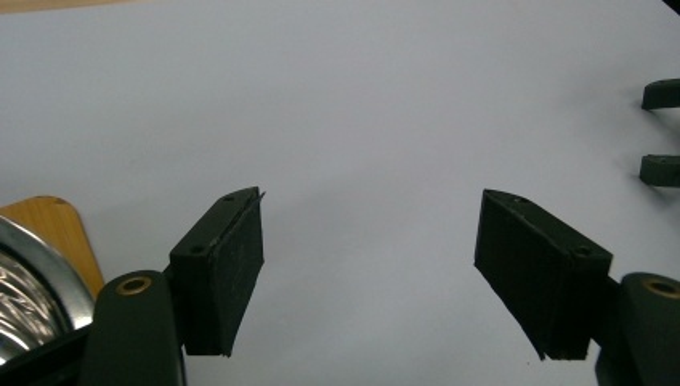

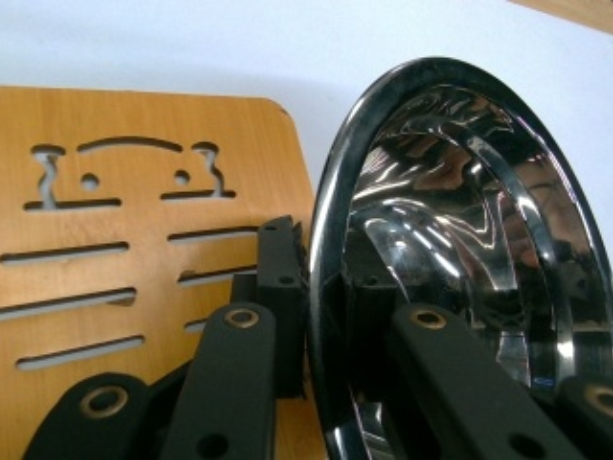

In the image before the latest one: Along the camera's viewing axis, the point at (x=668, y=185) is 24 cm out.
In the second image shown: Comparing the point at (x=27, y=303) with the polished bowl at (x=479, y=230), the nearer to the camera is the point at (x=27, y=303).
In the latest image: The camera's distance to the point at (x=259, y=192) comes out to 16 cm.
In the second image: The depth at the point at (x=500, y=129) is 16 cm.
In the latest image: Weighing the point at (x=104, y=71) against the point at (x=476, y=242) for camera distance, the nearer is the point at (x=104, y=71).
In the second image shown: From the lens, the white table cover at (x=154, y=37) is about 16 cm away.
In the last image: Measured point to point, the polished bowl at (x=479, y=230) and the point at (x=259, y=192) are 9 cm apart.
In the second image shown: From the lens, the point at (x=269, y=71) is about 19 cm away.
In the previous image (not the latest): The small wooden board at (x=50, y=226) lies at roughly 14 cm from the camera.
